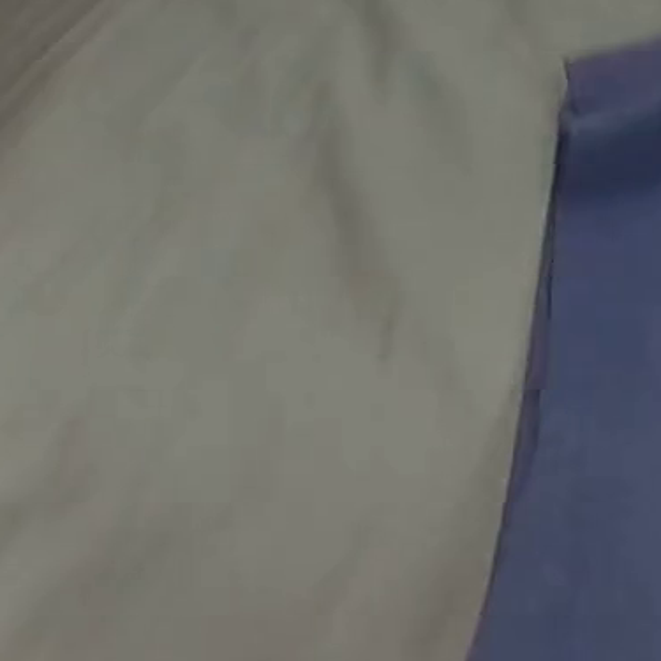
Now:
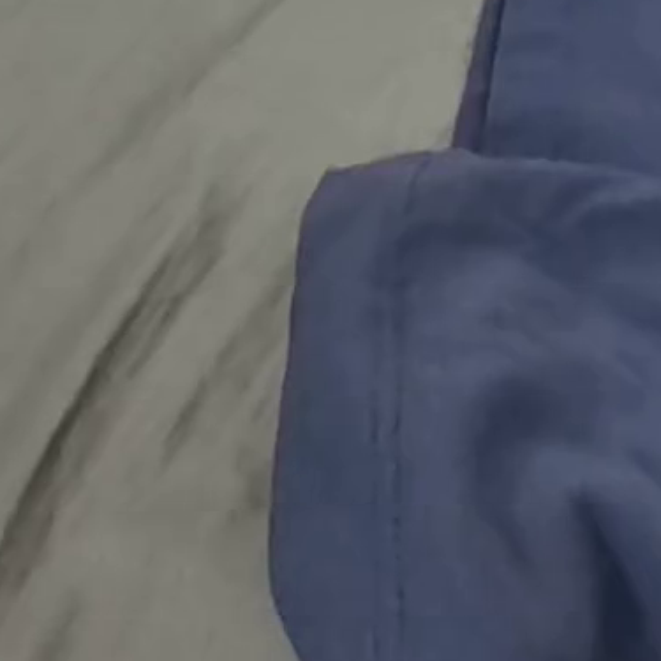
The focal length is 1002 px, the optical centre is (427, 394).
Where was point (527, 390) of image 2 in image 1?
out of view
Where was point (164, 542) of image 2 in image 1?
out of view
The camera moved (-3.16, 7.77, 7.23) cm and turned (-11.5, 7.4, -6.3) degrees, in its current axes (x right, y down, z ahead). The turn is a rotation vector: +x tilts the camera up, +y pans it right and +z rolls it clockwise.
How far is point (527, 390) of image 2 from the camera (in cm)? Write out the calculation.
Match in image 1: out of view, so can't triangulate
Depth by eye ≈ 16.1 cm
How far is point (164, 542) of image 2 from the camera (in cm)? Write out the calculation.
Match in image 1: out of view, so can't triangulate
Depth by eye ≈ 15.6 cm
